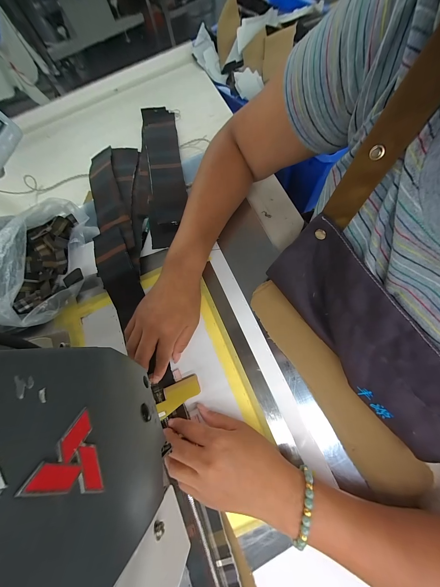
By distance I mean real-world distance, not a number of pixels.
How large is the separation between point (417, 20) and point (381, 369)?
0.26 m

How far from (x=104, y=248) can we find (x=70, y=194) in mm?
193

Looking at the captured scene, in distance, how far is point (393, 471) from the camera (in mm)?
242

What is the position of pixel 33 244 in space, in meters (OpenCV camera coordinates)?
(-0.317, -0.083, 0.356)

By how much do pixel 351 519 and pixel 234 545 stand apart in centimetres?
13.9

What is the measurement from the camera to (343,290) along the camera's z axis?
22.1 cm

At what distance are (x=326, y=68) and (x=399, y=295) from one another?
217mm

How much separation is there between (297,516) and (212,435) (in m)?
0.10

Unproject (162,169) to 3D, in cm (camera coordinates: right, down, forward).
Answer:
(-10.5, -22.9, 38.6)

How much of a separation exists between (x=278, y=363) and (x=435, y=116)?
27.0 cm

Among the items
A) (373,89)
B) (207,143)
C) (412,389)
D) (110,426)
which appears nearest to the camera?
(110,426)

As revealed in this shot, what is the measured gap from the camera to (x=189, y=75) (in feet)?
1.60

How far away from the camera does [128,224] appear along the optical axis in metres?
0.35

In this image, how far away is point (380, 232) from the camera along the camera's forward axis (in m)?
0.19

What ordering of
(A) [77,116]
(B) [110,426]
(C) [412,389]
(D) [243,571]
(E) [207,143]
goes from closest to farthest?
(B) [110,426]
(C) [412,389]
(D) [243,571]
(E) [207,143]
(A) [77,116]

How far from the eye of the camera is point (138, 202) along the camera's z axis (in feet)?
1.19

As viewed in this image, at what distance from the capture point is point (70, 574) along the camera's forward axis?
0.258 ft

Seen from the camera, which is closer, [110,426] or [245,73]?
[110,426]

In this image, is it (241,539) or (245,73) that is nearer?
(241,539)

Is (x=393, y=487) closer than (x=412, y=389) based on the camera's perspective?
No

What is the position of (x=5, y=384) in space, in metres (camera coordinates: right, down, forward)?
(-0.088, 0.037, 0.086)

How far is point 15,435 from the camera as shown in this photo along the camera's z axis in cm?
8.2

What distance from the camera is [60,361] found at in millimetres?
110
